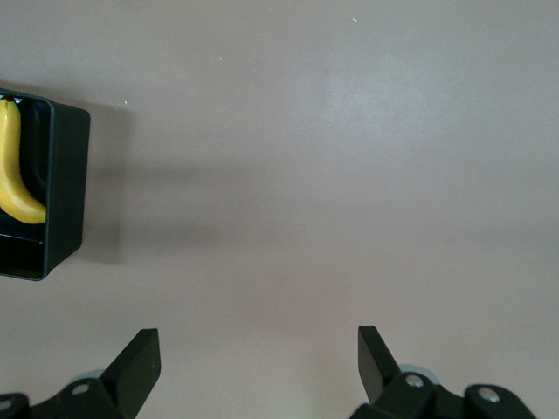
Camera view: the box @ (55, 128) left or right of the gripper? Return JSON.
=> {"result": "left"}
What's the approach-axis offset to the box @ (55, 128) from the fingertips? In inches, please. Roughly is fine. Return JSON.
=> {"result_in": 10}
